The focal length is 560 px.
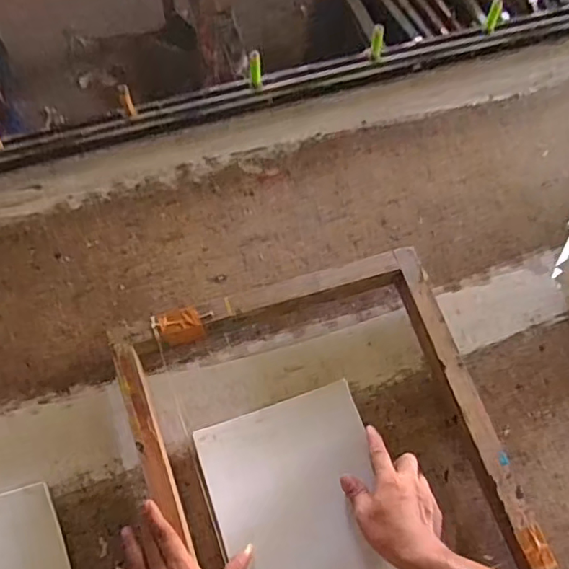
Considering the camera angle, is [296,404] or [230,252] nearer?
[296,404]

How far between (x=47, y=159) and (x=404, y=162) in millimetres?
500

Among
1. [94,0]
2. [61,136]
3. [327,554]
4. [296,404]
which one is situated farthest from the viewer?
[94,0]

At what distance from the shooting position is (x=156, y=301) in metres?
0.75

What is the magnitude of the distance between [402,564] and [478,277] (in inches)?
16.15

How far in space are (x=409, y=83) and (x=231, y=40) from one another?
0.64 metres

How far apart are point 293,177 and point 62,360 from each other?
40.3 centimetres

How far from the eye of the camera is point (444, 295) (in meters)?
0.75

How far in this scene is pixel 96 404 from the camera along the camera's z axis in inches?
26.96

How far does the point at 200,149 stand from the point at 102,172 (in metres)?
0.14

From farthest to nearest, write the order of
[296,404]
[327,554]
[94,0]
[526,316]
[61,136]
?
[94,0] > [61,136] > [526,316] > [296,404] > [327,554]

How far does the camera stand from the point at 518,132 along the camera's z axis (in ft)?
2.90

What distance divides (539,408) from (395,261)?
0.26 metres

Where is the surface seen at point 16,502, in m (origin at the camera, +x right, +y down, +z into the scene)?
(-0.302, 0.245, 0.597)

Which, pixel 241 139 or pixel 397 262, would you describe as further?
pixel 241 139

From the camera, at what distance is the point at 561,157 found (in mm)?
856

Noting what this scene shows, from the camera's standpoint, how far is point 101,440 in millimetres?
664

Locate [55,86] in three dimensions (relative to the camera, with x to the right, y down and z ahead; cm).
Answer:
(-71.0, -58.7, 193.4)

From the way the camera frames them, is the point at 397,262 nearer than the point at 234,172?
Yes

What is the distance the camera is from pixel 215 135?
86.3cm

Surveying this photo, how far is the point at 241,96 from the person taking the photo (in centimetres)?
87.2

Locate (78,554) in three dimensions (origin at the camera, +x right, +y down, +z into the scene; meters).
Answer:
(-0.236, 0.307, 0.593)

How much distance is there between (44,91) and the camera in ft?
6.33
